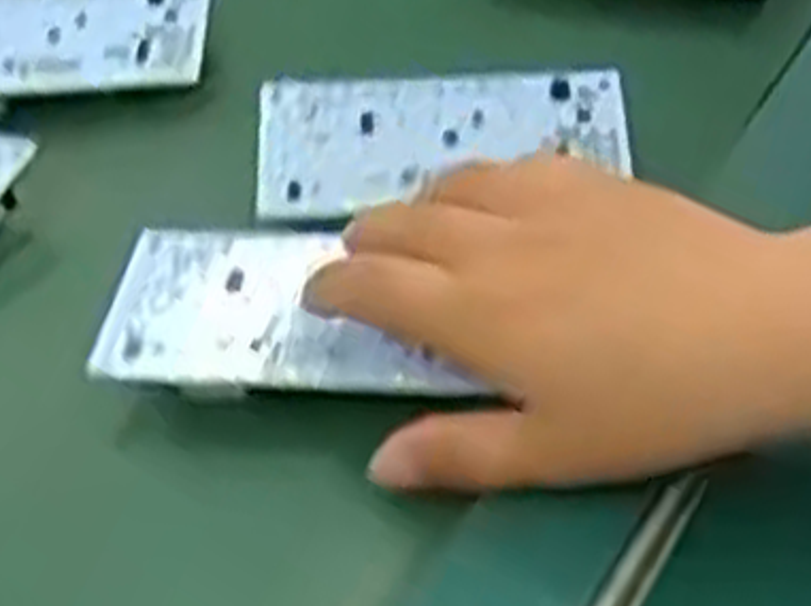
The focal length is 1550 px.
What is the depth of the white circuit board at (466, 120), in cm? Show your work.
Endpoints: (257, 151), (629, 139)
Real size: about 11.5 cm
Apparent size = sqrt((629 - 257)^2 + (151 - 139)^2) = 372 px
Distance from the camera = focal length * real size / apparent size = 1550 * 11.5 / 372 = 47.9 cm
